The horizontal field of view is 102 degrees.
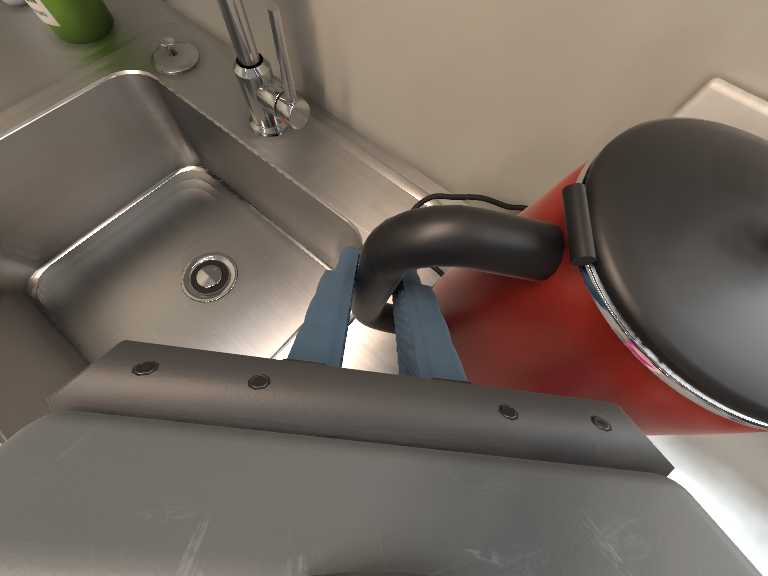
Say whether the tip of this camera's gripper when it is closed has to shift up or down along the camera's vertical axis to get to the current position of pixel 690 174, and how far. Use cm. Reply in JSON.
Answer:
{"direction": "up", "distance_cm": 2.6}

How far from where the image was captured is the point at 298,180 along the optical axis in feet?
1.293

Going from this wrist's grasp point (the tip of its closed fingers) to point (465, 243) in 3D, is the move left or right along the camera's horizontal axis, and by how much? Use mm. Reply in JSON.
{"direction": "right", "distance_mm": 34}

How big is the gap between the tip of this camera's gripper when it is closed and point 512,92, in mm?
198

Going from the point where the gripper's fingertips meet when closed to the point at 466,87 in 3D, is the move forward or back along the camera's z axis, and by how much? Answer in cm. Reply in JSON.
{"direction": "forward", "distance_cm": 7.9}

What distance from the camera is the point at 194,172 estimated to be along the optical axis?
59.7 centimetres

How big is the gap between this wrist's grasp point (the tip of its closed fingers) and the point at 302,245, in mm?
375

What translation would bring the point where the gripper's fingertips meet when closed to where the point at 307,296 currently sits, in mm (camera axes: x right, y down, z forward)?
(-123, 28, 312)

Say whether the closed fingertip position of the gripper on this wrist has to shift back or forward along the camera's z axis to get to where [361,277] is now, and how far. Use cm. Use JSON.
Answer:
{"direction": "back", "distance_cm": 5.6}

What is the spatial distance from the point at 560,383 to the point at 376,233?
10.0 centimetres

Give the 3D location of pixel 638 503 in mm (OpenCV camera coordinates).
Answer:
(47, 40, 58)

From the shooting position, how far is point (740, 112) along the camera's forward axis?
0.593ft

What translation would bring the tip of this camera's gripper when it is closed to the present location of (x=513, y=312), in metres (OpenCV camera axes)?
(0.064, 0.025, -0.066)

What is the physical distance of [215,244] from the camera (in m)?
0.545

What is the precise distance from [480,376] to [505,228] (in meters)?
0.104

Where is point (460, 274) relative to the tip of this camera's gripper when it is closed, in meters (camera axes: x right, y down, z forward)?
(0.057, 0.005, 0.000)

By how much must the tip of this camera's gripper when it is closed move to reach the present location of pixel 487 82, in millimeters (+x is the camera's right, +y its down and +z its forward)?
(96, -165, 63)

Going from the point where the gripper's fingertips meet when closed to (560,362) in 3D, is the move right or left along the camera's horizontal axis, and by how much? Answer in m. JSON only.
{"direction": "right", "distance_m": 0.076}

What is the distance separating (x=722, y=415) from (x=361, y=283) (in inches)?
5.37

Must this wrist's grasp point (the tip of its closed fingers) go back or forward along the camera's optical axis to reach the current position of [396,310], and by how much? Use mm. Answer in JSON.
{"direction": "back", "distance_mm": 37}
